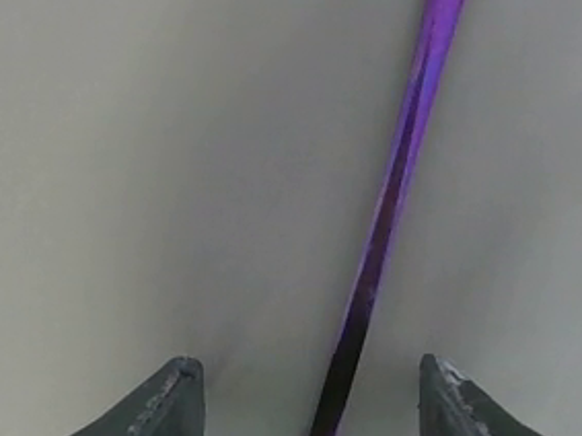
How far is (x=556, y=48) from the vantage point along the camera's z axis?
14.5 centimetres

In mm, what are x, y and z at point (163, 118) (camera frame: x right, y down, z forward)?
(-23, -18, 148)

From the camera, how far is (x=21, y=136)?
0.489ft

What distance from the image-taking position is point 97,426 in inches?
4.16

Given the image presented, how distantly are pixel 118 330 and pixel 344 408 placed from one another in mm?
45

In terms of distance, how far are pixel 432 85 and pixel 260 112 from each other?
3.1 centimetres

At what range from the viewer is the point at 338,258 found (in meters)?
0.148

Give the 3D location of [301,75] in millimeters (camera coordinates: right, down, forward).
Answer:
(2, -25, 147)

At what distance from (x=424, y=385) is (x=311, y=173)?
4.3cm

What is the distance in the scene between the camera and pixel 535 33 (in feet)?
0.475

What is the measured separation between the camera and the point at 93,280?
0.493 ft

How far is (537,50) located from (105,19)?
0.078 meters

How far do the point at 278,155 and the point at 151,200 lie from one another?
0.98 inches

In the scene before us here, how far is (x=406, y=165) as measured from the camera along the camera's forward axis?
0.479ft

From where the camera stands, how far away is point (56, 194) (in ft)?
0.491

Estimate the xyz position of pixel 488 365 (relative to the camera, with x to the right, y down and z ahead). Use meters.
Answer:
(0.037, 0.028, 0.149)

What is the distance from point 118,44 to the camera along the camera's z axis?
14.7 cm

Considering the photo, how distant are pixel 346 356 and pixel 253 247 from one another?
0.027 m
